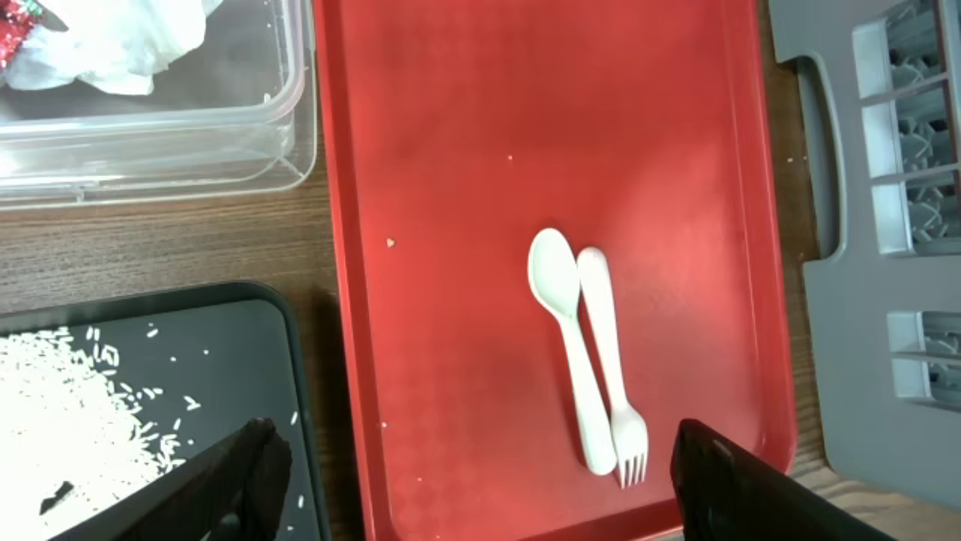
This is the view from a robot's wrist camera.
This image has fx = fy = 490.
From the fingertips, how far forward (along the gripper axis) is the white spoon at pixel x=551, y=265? About 19.8 cm.
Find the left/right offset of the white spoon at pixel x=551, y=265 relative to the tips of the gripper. Right 4.3 cm.
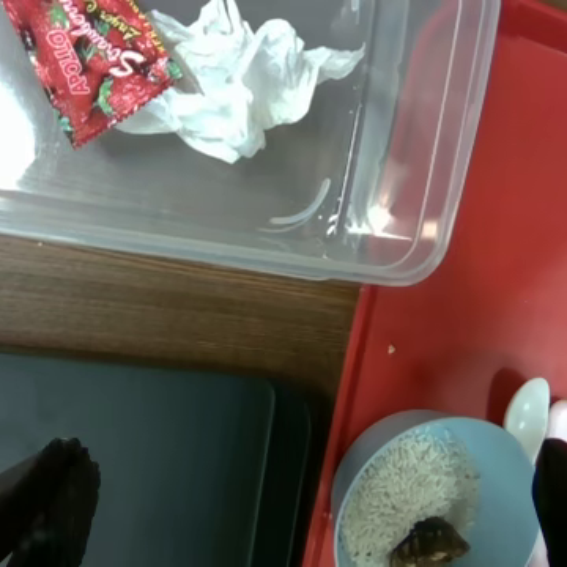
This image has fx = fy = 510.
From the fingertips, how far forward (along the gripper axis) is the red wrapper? About 16.5 cm.
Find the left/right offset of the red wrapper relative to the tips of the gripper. Left 9.5 cm.
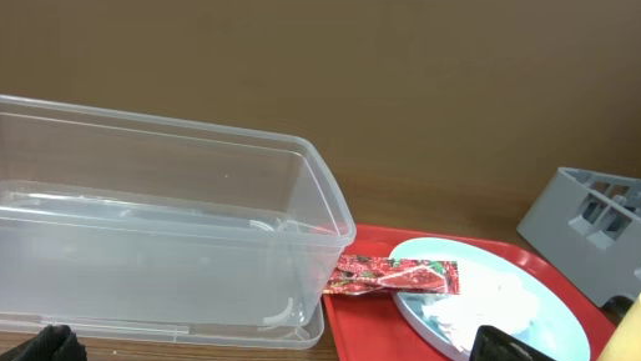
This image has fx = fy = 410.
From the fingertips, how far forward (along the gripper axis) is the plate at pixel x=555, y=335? About 20.8 cm.
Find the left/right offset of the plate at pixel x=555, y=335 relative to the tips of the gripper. Right 25.7 cm.
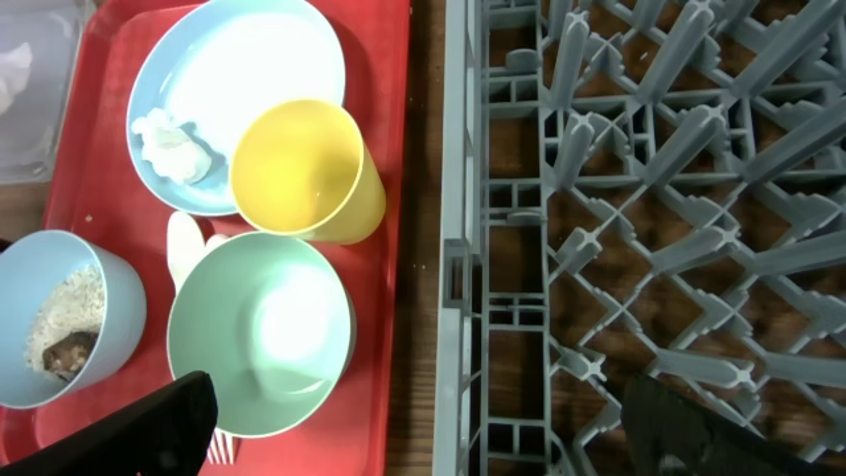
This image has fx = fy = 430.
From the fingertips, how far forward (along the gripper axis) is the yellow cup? About 19.5 cm.
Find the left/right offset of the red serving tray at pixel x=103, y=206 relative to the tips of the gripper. Left 26.3 cm.
